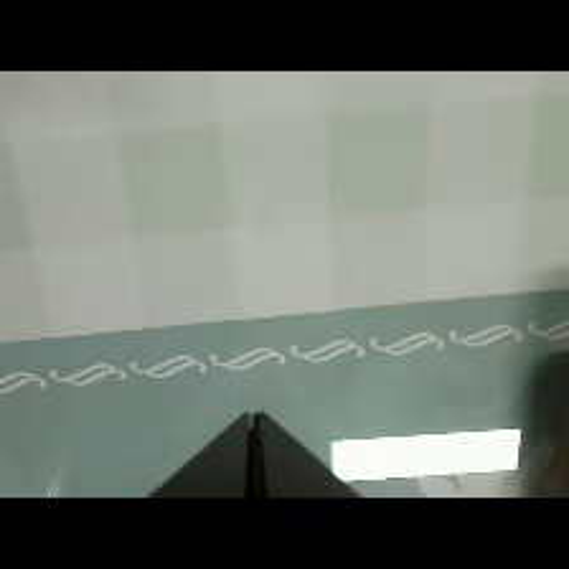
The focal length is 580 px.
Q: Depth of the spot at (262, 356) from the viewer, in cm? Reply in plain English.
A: The camera is separated from the spot at (262, 356) by 30.2 centimetres.
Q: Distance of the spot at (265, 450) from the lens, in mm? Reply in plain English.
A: Along the camera's viewing axis, the spot at (265, 450) is 161 millimetres out.
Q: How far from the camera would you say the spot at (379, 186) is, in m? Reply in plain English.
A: The spot at (379, 186) appears at a camera distance of 0.278 metres.
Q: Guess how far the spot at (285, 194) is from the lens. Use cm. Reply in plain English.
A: Along the camera's viewing axis, the spot at (285, 194) is 27.6 centimetres out.
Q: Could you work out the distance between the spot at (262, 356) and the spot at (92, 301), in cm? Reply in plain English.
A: As the crow flies, the spot at (262, 356) to the spot at (92, 301) is 9.0 centimetres.
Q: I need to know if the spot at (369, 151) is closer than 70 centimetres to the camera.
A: Yes
